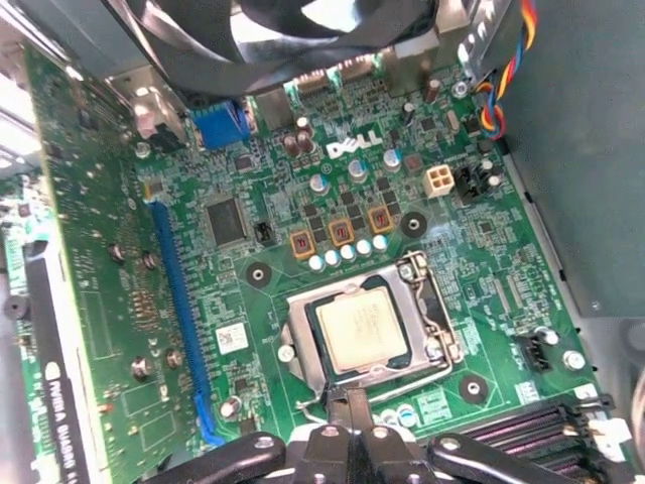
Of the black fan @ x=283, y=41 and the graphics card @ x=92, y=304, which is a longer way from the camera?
black fan

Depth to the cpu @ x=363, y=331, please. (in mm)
172

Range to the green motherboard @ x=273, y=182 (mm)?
195

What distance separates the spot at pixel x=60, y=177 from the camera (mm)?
127

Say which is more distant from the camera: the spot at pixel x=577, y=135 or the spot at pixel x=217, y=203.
spot at pixel x=217, y=203

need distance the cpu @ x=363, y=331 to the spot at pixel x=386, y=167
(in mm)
77

